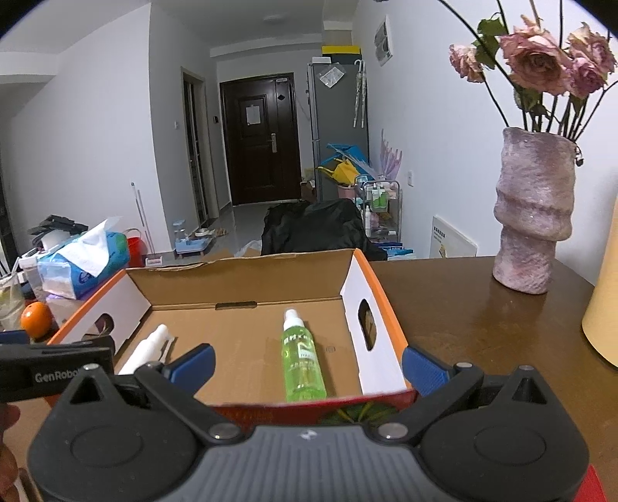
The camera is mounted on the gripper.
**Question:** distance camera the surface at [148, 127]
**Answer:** 2018 millimeters.

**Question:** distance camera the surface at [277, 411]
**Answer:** 151 millimeters.

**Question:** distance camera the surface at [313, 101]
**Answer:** 2402 millimeters.

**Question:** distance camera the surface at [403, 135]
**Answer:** 1599 millimeters.

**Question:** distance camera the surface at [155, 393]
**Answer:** 68 millimeters.

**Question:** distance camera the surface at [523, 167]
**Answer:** 285 millimeters.

